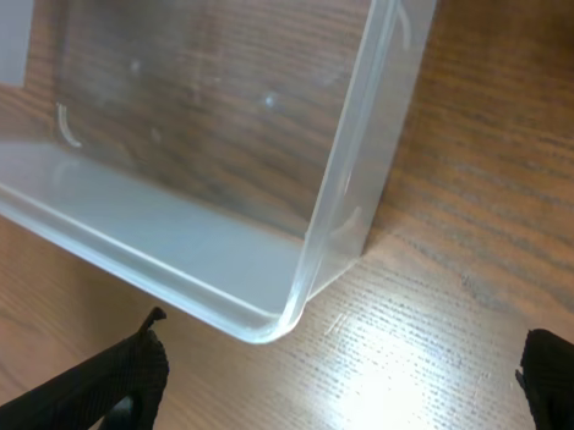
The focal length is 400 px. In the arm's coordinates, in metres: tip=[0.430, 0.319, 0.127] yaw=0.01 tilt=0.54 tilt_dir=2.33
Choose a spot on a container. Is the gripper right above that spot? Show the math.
Container: pixel (179, 141)
Where the gripper would land: (433, 273)
Error right in the picture ≈ -0.179 m
Error up in the picture ≈ 0.081 m
Picture right, in the arm's axes = (cos(yaw), sin(yaw)) = (cos(0.01), sin(0.01)) = (1.000, 0.010)
Picture up, in the arm's axes = (-sin(yaw), cos(yaw)) = (-0.010, 1.000)
Move = error right · picture right + error up · picture up = -0.179 · (1.000, 0.010) + 0.081 · (-0.010, 1.000) = (-0.180, 0.079) m
Target = tip + move = (0.430, 0.319) + (-0.180, 0.079) = (0.250, 0.398) m
Length of the move = √((-0.180)² + 0.079²) = 0.197 m
Lined up (within 0.02 m)? 0.197 ≥ 0.02, so no
